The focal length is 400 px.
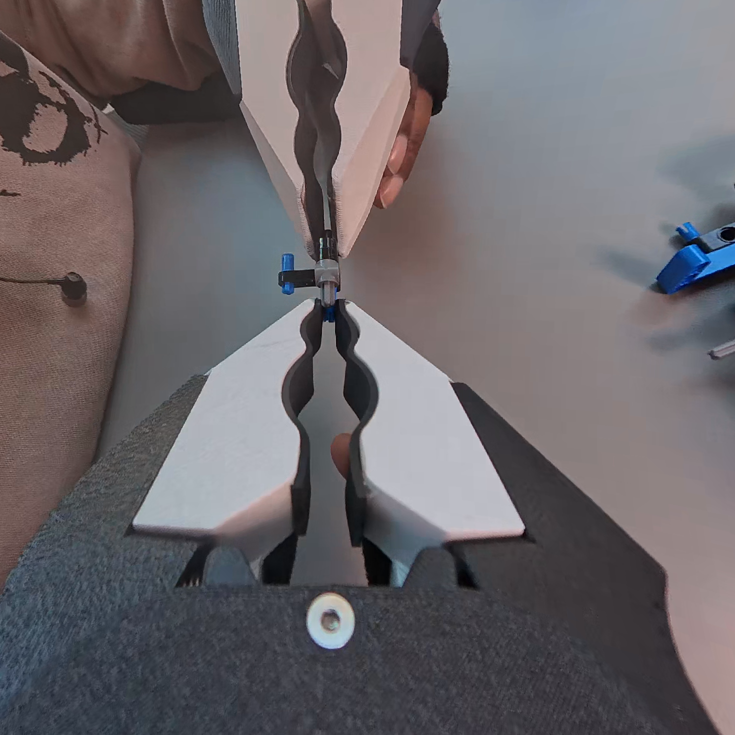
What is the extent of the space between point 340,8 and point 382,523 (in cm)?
16.1

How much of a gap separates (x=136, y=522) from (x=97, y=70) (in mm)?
349

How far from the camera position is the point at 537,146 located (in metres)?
0.204

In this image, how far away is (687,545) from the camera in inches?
5.75

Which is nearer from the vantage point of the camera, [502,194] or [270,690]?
[270,690]

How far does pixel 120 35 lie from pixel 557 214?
11.63 inches

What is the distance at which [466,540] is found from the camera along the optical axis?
2.63 inches

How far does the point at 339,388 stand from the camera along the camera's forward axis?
19.2 centimetres

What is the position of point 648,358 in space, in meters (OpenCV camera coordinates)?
(0.106, -0.005, 0.165)

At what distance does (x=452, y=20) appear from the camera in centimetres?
24.5

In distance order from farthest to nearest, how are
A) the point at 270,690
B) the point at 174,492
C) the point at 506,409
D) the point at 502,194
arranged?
the point at 502,194 → the point at 506,409 → the point at 174,492 → the point at 270,690

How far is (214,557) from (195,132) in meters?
0.316

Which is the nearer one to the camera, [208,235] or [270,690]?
[270,690]

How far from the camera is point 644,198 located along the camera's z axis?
0.183 meters

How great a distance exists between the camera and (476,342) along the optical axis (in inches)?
7.19

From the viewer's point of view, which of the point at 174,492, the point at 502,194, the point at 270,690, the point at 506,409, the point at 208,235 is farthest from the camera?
the point at 208,235

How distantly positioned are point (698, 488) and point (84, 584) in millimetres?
178

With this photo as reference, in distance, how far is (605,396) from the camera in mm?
164

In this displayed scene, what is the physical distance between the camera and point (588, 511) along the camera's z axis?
72 millimetres

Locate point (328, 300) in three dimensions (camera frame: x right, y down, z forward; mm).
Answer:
(-14, -23, 136)

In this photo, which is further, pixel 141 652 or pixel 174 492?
pixel 174 492

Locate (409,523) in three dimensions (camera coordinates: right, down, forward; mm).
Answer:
(6, 25, 69)

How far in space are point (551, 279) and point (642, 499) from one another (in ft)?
0.298
